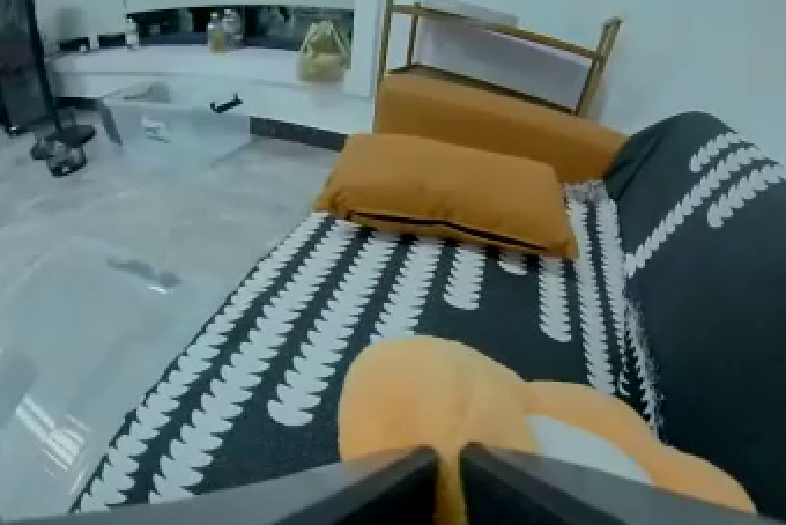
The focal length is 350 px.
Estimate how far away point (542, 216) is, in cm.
46.8
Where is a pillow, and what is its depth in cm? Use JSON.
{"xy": [396, 183], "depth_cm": 44.9}
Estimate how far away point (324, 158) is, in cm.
151.0
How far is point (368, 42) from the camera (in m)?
1.225
